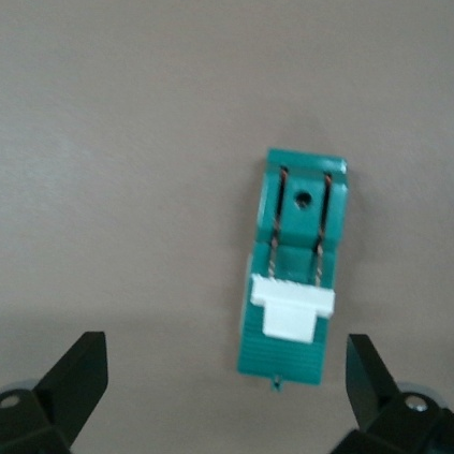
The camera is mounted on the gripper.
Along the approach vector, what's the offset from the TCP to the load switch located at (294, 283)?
Looks like 3 cm.
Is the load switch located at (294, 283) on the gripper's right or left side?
Right, that's it.
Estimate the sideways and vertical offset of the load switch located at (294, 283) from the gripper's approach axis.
You'd move 3 cm to the right and 2 cm up.
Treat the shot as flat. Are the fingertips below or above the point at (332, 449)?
The fingertips appear above the point at (332, 449) in the shot.
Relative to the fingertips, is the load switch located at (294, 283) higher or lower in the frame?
In the frame, the load switch located at (294, 283) appears higher than the fingertips.
